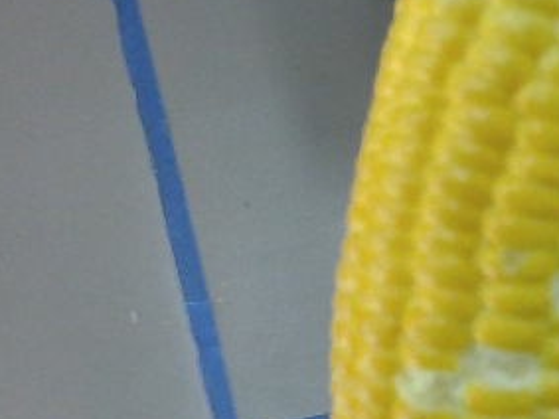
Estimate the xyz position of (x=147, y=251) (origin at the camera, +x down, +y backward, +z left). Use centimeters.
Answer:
(1.7, -38.1, 5.3)

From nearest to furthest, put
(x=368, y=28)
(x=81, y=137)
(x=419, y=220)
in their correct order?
(x=419, y=220), (x=368, y=28), (x=81, y=137)

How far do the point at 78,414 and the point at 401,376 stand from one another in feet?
1.00

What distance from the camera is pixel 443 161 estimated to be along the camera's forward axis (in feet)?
0.36

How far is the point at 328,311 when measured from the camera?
1.225ft

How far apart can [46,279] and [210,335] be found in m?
0.07

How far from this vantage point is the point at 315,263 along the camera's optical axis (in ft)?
1.22

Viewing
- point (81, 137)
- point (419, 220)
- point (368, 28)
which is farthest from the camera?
point (81, 137)

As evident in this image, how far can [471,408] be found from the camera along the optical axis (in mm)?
111

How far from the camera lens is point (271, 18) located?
0.36 meters

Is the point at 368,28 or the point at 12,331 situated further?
the point at 12,331

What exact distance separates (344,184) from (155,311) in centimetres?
9.4

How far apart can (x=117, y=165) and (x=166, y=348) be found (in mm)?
78

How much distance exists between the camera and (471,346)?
0.365ft

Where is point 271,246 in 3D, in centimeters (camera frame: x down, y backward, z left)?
(1.5, -37.4, 0.3)

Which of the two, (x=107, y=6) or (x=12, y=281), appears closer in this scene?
(x=107, y=6)

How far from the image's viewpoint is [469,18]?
108 millimetres

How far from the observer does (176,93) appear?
370mm

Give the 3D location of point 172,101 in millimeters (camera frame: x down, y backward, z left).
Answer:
(-43, -371, 42)

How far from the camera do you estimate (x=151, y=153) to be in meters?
0.38

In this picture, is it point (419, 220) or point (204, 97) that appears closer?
point (419, 220)
